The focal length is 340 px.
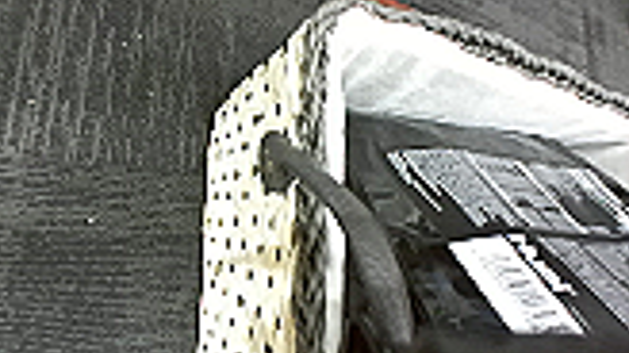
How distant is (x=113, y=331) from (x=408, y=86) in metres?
0.273

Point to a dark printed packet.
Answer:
[512,247]

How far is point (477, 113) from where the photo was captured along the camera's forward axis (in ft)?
0.910

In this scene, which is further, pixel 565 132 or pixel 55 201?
pixel 565 132

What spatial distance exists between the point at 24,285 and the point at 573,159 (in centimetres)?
46.0

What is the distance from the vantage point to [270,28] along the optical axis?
0.350 meters

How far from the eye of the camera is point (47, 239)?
235 mm

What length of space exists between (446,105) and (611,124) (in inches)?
7.86

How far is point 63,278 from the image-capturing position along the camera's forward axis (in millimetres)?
235

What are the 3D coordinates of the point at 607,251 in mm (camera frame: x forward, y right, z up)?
(213, 182, -47)

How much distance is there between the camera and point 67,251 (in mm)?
239

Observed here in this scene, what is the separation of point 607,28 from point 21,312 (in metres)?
1.086

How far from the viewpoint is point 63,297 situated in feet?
0.767

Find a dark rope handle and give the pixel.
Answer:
(373,251)

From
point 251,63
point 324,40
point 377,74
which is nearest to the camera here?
point 324,40

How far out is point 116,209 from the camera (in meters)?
0.258

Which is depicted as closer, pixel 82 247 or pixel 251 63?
pixel 82 247

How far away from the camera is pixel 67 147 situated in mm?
248

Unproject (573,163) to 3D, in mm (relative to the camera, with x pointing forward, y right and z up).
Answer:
(317, 238, 12)

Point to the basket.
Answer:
[247,255]
